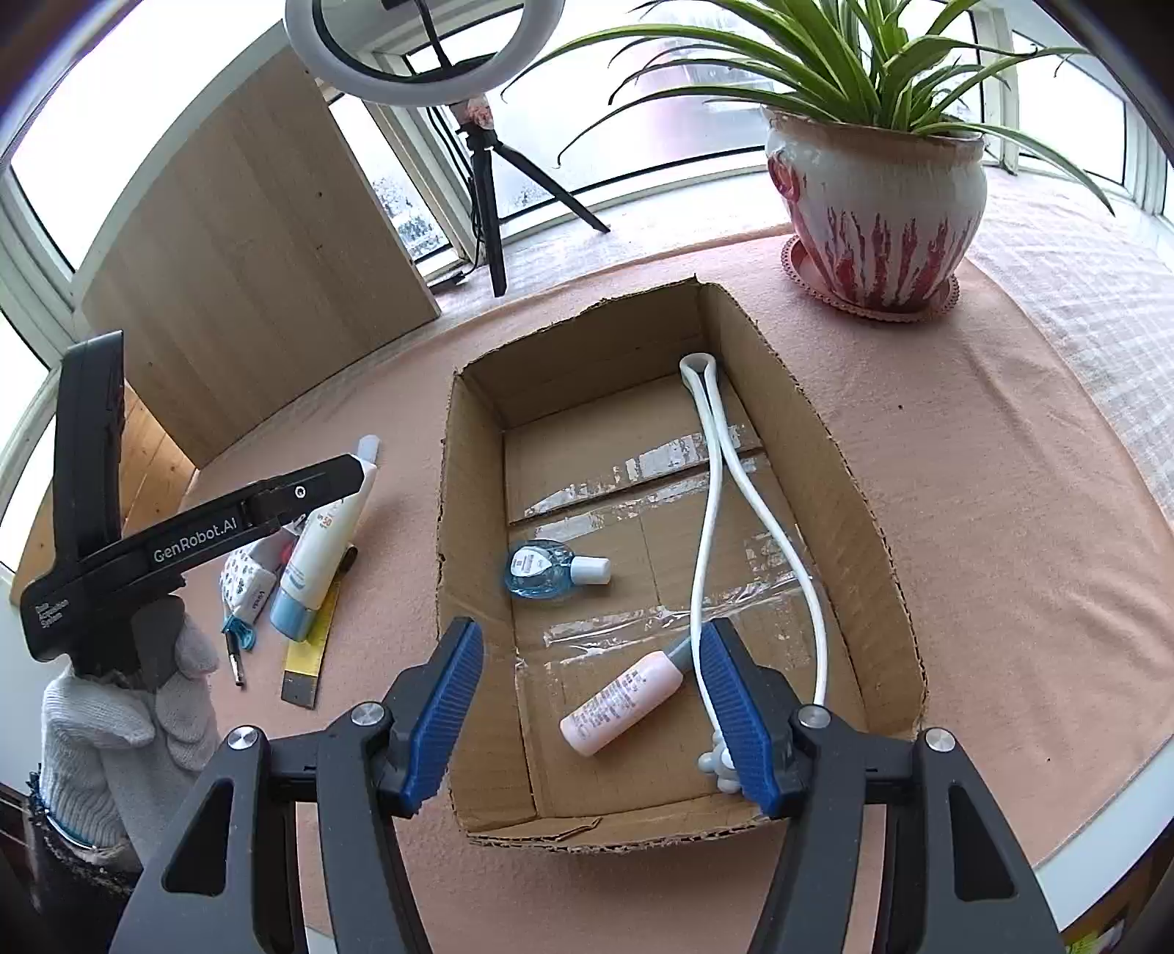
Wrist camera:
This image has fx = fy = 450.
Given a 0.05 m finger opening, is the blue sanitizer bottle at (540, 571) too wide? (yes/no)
No.

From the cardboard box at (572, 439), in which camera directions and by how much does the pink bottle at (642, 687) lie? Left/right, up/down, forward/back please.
0.032 m right / 0.117 m down / 0.106 m back.

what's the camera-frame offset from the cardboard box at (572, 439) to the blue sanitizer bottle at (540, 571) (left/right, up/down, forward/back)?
0.014 m left / 0.075 m down / 0.059 m back.

